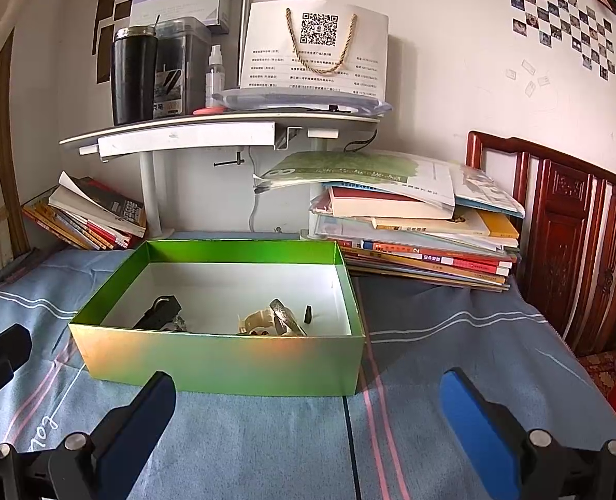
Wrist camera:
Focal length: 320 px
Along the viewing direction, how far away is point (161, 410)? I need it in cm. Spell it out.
Nine centimetres.

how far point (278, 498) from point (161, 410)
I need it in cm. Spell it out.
Sixteen centimetres.

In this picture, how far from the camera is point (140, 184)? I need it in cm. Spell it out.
Sixty-five centimetres.

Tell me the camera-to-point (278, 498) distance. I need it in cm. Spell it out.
Eighteen centimetres.

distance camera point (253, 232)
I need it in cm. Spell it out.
Sixty-eight centimetres.

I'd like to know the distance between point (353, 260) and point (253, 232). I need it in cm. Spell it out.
Twenty-nine centimetres.

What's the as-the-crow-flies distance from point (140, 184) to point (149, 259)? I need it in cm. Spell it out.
Thirty-two centimetres.

